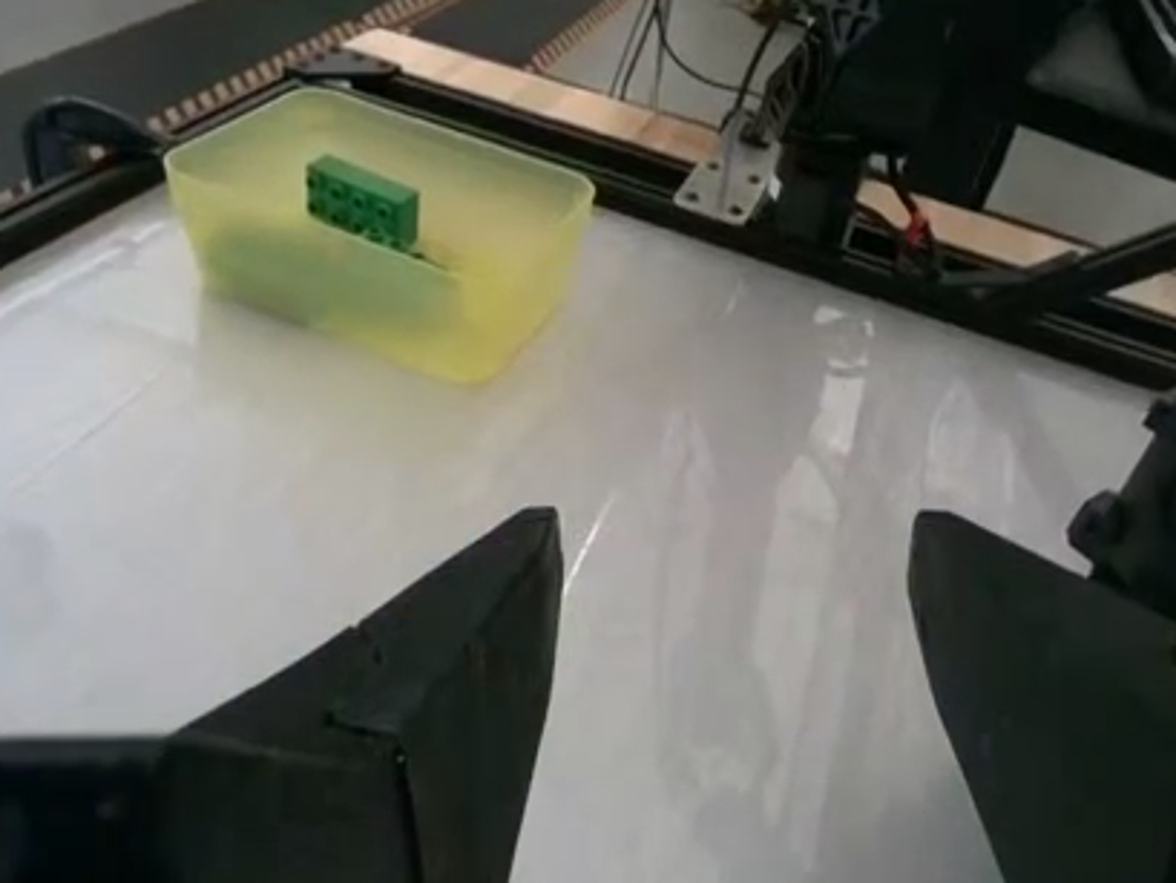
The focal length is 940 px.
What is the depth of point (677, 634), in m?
0.362
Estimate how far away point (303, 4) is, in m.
2.811
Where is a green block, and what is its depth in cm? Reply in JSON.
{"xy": [363, 202], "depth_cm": 49.7}
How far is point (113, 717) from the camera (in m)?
0.294
